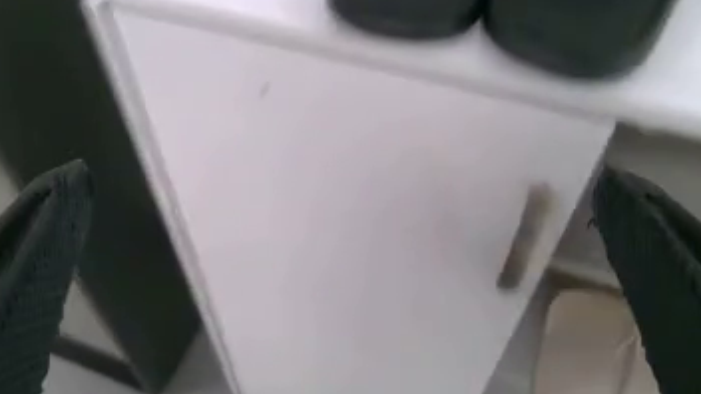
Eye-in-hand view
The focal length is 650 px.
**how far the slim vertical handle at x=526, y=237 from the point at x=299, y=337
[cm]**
Best guess: 31.7 cm.

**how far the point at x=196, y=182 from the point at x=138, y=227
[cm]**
Best guess: 39.8 cm.

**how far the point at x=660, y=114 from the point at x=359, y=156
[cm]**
Best guess: 16.2 cm.

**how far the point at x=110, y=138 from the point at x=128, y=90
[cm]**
Best guess: 34.0 cm.

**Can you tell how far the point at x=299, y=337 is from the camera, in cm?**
It's 65.1 cm away.

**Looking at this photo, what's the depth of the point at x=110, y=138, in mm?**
Looks like 731 mm.

